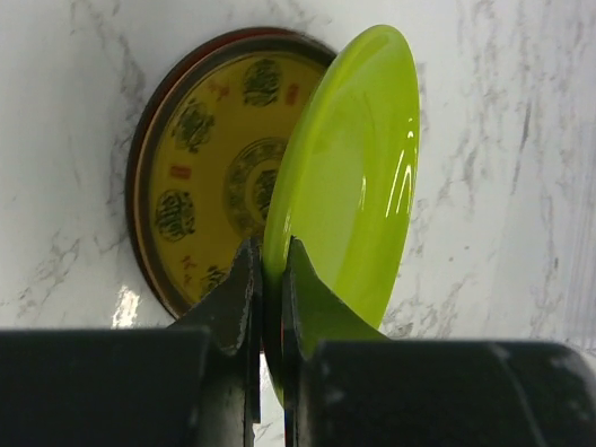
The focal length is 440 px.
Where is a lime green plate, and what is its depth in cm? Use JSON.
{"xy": [347, 172], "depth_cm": 19.4}
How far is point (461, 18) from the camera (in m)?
0.33
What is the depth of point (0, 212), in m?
0.17
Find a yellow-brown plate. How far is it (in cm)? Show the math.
Pixel: (206, 166)
Edge pixels: (153, 290), (262, 28)
Apparent span = √((262 - 153)² + (290 - 28)²) = 284 px
Physical span ≈ 12.7 cm
Depth = focal length · physical span / apparent span = 440 · 12.7 / 284 = 19.7 cm
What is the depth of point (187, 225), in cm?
19.8
